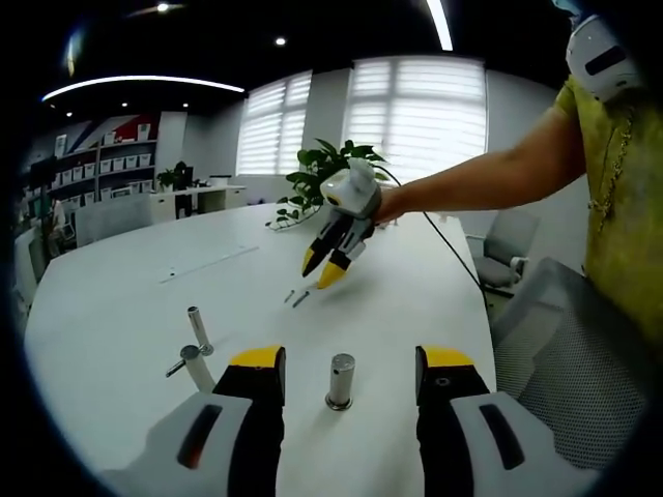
Prompt: For this image, determine the depth of pixel (242, 109). No need to be exact. Say it as you would aloud.
Response: three hundred twenty-eight centimetres

Prompt: need distance pixel (242, 109) to pixel (401, 346)
No need to be exact. Say it as you would aloud.
Response: four hundred seventy-two centimetres

Prompt: Compared with pixel (270, 185), is pixel (401, 346) closer to the camera?
Response: yes

Prompt: what depth is pixel (467, 198) at
No need to be exact. Say it as you would aloud.
Response: twenty-eight centimetres

